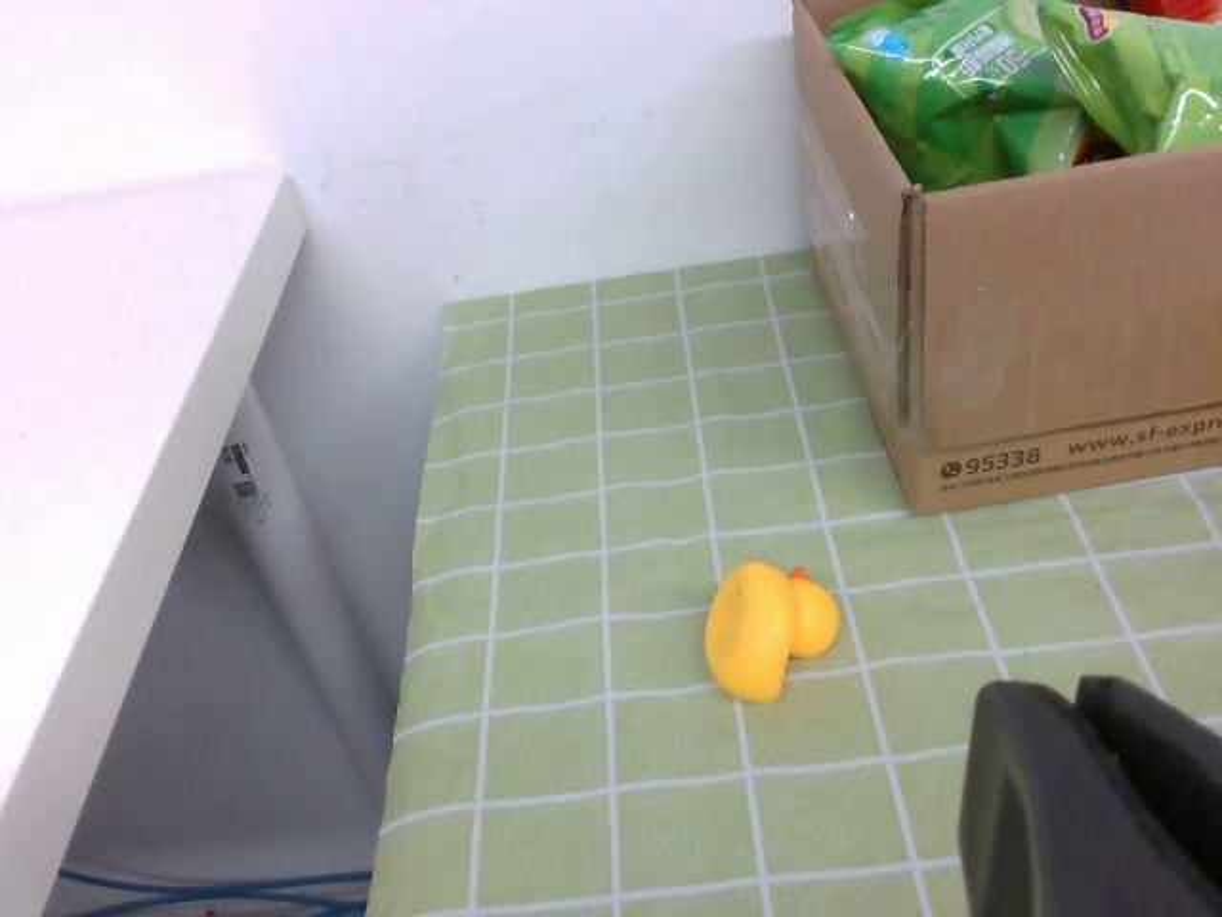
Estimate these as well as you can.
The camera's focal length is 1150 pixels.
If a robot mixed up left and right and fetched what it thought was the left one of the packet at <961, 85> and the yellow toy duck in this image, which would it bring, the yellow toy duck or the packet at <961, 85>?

the packet

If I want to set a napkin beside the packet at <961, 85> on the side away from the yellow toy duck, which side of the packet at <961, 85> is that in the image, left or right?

right

